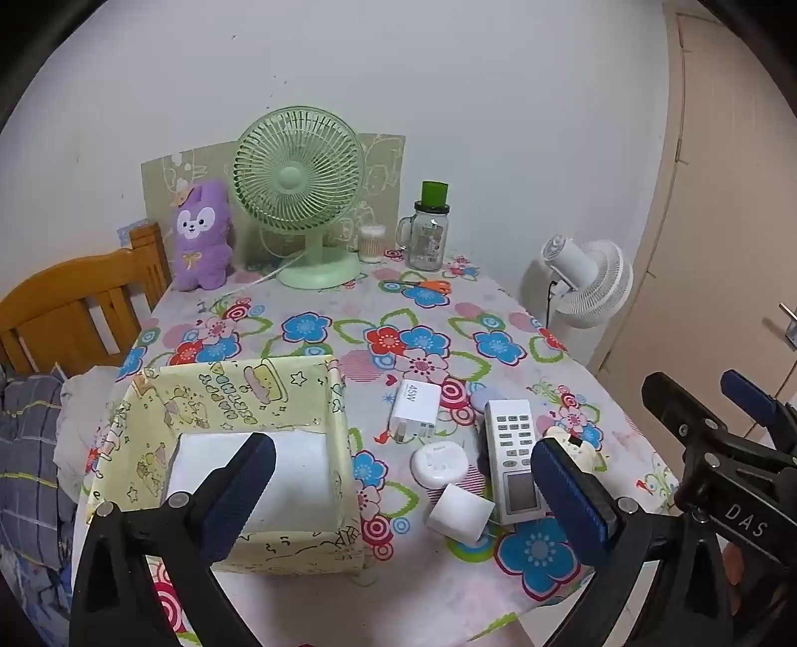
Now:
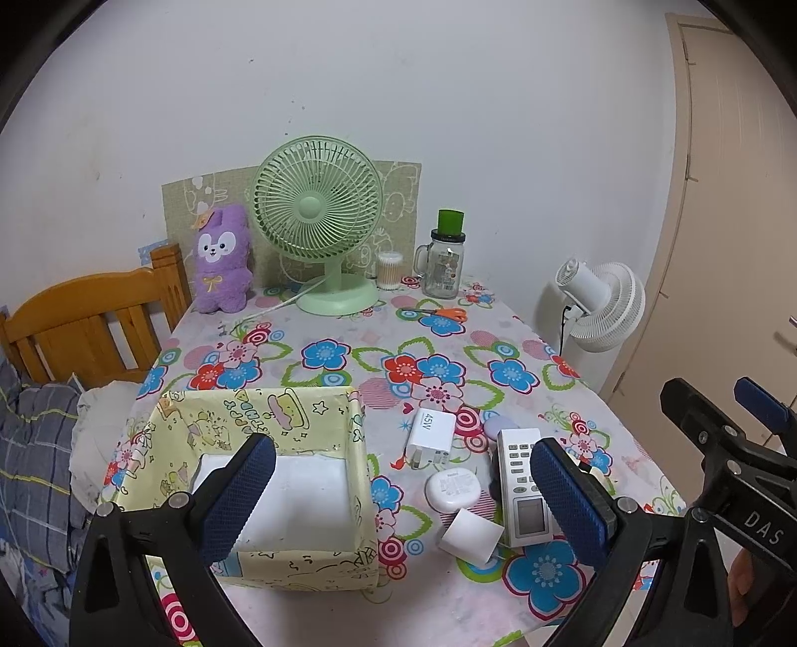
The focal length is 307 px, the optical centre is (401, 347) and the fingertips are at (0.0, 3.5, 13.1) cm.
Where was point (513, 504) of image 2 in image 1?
[503, 479]
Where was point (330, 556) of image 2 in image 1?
[309, 537]
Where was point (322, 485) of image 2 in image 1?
[302, 462]
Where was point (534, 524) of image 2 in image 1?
[525, 499]
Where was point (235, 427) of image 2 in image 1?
[212, 403]
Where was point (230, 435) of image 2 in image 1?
[207, 411]
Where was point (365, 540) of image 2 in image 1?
[346, 519]
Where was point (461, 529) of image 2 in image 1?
[450, 507]
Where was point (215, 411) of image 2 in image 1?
[191, 387]
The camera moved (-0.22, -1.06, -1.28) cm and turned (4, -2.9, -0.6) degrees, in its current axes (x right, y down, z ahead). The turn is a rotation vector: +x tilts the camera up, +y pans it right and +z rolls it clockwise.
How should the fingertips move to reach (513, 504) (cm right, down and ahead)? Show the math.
Match in image 1: (503, 479)
Lens distortion: too large to triangulate
Depth ≈ 24.1 cm
Right of the camera ≈ 10.3 cm
Down from the camera ≈ 14.4 cm
From the fingertips = (right, down, depth) - fingertips = (10.3, 14.4, 24.1) - (0.0, 3.5, 13.1) = (10.3, 10.9, 11.0) cm
Between the fingers? no
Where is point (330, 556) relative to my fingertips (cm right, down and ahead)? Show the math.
Match in image 1: (309, 537)
Lens distortion: too large to triangulate
Depth ≈ 13.9 cm
Right of the camera ≈ -4.0 cm
Down from the camera ≈ 11.7 cm
From the fingertips = (right, down, depth) - fingertips = (-4.0, 11.7, 13.9) - (0.0, 3.5, 13.1) = (-4.0, 8.2, 0.8) cm
Between the fingers? no
